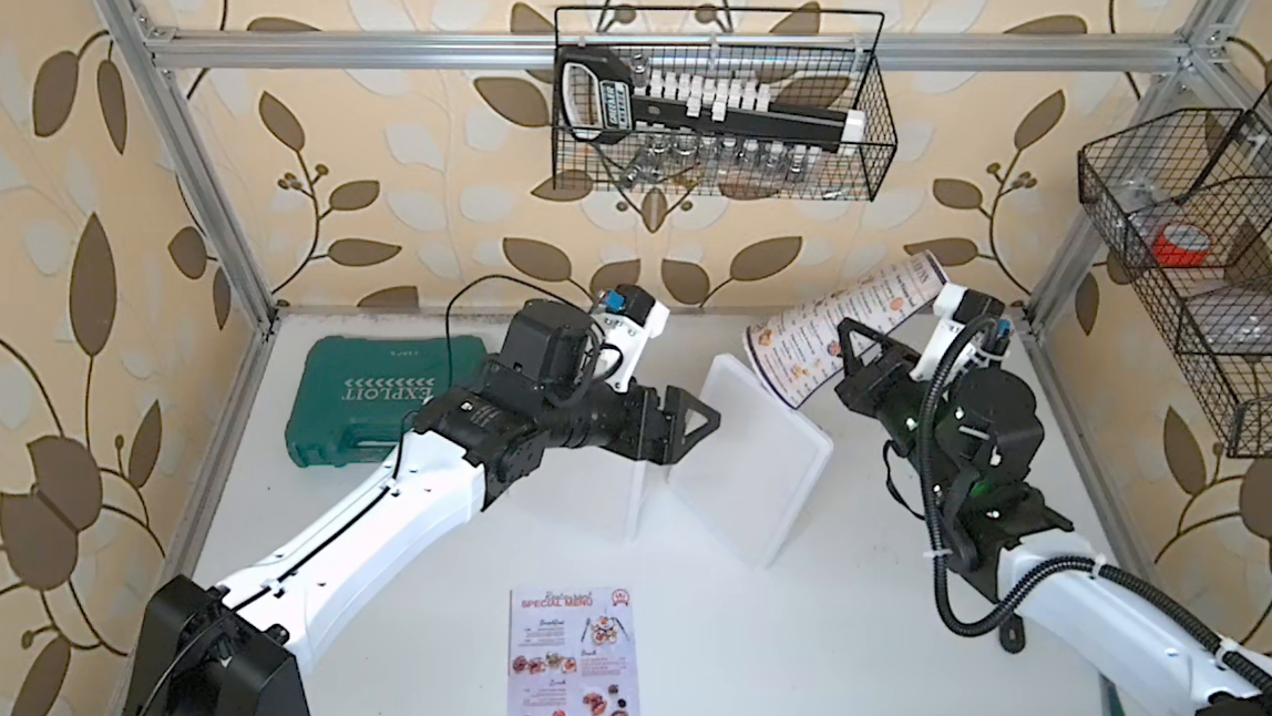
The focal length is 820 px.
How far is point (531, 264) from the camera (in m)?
1.197
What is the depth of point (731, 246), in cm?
116.9
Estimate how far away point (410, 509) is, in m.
0.524
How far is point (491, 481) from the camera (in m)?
0.581
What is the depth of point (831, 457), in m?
0.824
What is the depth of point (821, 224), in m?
1.139
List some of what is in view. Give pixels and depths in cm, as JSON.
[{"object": "pink special menu sheet", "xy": [572, 681], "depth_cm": 88.3}]
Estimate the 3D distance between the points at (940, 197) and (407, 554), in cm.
90.2
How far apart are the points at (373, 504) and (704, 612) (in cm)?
51.9
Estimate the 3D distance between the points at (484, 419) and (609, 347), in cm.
15.2
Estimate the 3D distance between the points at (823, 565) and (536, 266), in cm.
58.0
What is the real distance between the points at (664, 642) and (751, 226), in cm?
57.7
